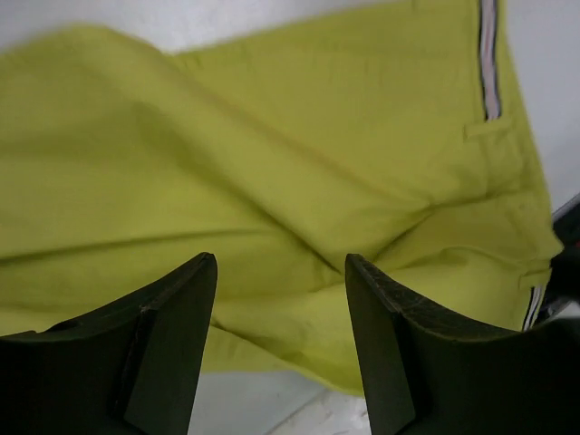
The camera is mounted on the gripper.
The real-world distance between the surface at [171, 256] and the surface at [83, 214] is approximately 7.3 centimetres.
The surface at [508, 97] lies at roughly 36.8 centimetres from the camera.
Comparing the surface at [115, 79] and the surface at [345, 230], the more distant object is the surface at [345, 230].
